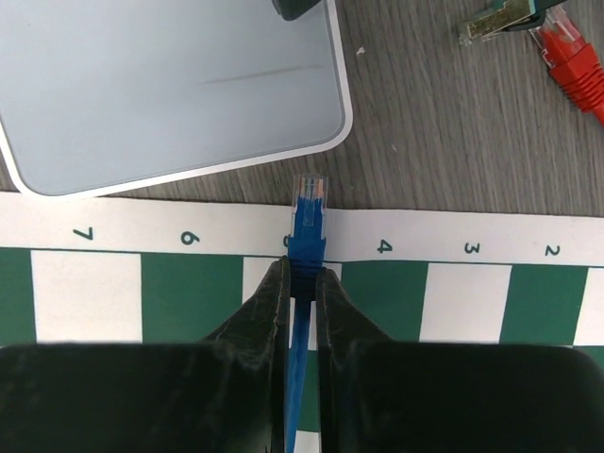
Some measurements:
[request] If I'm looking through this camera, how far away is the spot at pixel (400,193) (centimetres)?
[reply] 15.7 centimetres.
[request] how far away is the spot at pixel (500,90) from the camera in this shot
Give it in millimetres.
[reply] The spot at pixel (500,90) sits about 153 millimetres away.
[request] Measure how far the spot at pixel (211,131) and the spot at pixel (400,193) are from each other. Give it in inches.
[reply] That's roughly 2.9 inches.
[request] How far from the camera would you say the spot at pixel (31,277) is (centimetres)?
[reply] About 14.7 centimetres.
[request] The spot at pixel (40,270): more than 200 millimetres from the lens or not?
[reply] No.
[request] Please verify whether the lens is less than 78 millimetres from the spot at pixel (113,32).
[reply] No.
